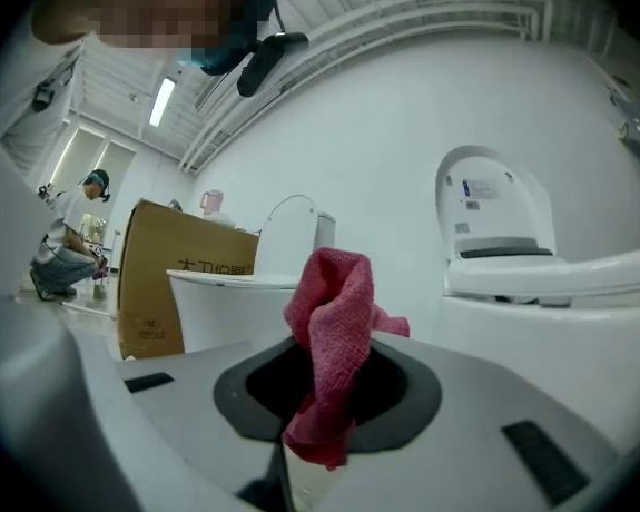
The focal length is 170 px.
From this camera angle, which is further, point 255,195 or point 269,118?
point 269,118

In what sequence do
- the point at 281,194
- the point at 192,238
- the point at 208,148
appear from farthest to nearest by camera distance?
1. the point at 208,148
2. the point at 281,194
3. the point at 192,238

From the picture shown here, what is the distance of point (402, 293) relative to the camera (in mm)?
667

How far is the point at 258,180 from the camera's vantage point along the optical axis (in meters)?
1.48

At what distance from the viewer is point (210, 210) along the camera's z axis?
2.854 ft

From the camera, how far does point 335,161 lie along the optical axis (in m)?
0.99

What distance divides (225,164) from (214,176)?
0.36m

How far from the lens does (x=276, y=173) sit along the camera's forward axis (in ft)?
4.40

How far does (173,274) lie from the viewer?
13.99 inches

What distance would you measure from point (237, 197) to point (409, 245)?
1.72 m

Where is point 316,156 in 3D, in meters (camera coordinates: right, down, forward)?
(-0.030, -0.721, 1.102)

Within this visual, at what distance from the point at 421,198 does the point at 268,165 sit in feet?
4.49

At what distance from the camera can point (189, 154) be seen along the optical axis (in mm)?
2631

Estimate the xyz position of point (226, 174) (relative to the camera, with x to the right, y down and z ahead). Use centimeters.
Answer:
(-133.0, -113.5, 205.8)

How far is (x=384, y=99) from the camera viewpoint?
85.4 centimetres

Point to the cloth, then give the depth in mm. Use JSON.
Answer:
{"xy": [331, 345], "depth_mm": 64}

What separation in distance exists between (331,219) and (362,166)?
1.373 feet

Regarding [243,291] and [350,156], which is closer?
[243,291]
